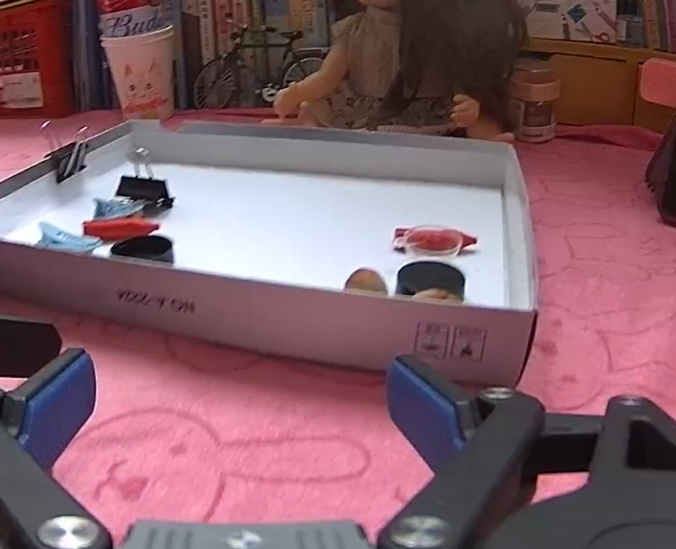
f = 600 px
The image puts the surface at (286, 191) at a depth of 41.0 cm.
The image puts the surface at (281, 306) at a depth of 23.3 cm.
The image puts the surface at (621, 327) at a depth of 26.7 cm.
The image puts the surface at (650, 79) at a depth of 41.5 cm.
